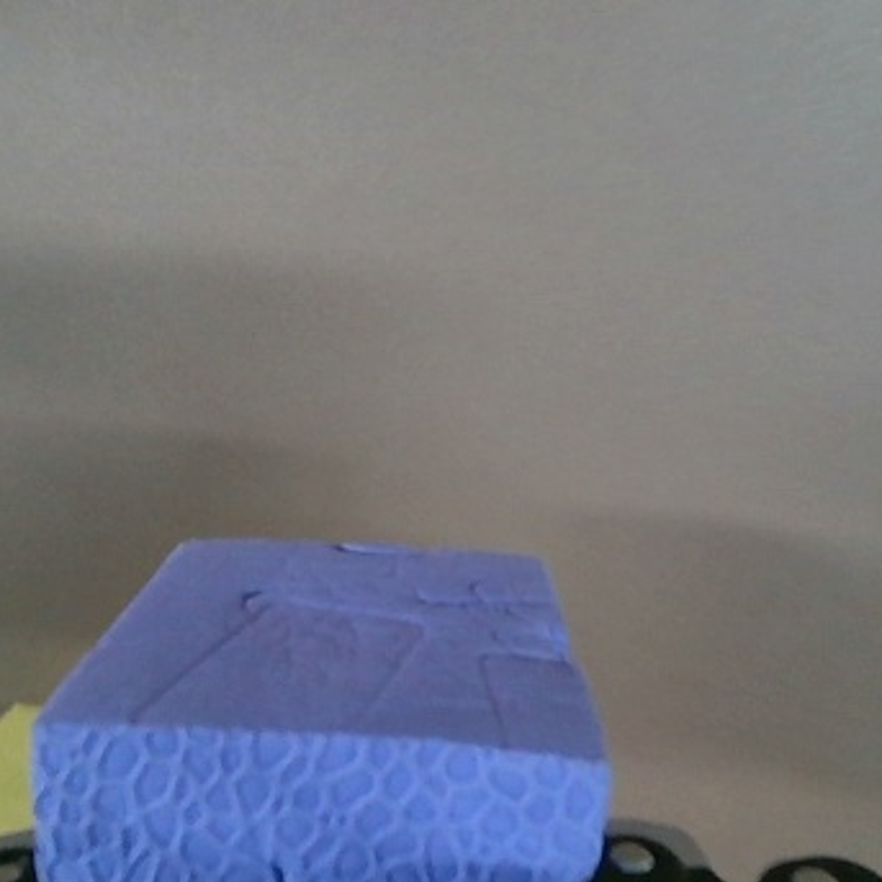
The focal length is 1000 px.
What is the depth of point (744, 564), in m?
0.273
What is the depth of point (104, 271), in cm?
28.1
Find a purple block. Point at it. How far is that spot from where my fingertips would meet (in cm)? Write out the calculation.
Where the fingertips would meet: pixel (347, 759), depth ≈ 16.4 cm
Purple block: pixel (345, 734), depth ≈ 10.4 cm
Forward = object depth - fingertip depth = 10.4 - 16.4 = -6.0 cm
Right of the fingertips ≈ 0.4 cm
Down from the fingertips ≈ -2.5 cm
Straight-line distance = √(forward² + right² + down²) = √((-6.0)² + 0.4² + (-2.5)²) = 6.5 cm
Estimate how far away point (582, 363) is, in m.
0.267
